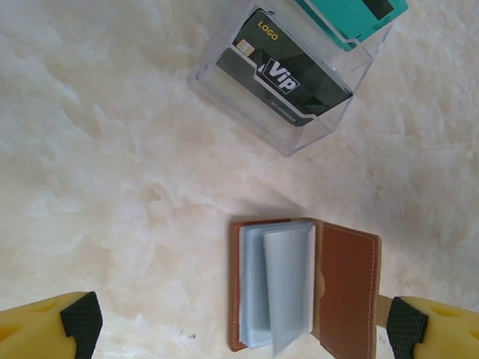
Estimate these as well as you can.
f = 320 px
Q1. In which lateral direction, left or right, does the card holder at [346, 272] sit relative to the gripper?
A. left
B. right
A1. B.

Q2. What is the remaining forward travel for the fingers to reach the card holder at [346, 272]?
A. 2.3 inches
B. 1.2 inches
C. 4.5 inches
A2. C.

